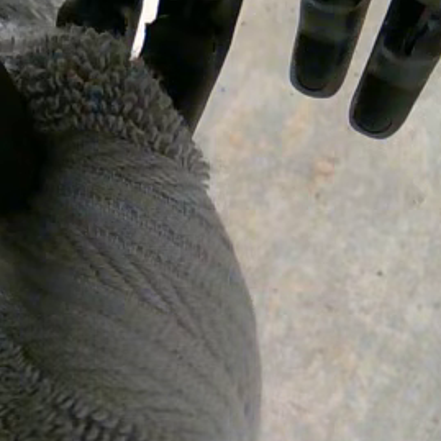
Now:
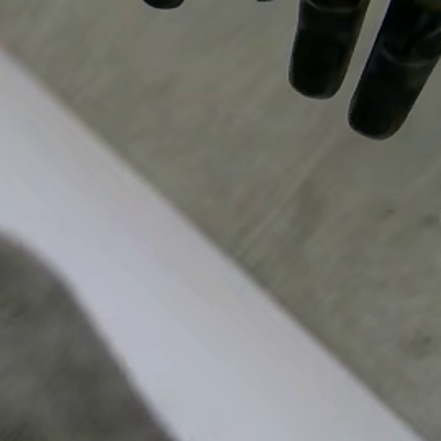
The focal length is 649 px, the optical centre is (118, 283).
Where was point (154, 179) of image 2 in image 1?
out of view
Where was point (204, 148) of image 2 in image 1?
out of view
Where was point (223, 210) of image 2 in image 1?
out of view
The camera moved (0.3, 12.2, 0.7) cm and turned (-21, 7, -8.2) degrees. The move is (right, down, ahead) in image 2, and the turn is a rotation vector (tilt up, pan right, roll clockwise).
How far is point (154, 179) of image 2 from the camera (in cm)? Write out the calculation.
Same point in image 1: out of view, so can't triangulate
Estimated depth ≈ 81.1 cm
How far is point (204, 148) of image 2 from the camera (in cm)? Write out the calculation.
Same point in image 1: out of view, so can't triangulate
Estimated depth ≈ 77.1 cm
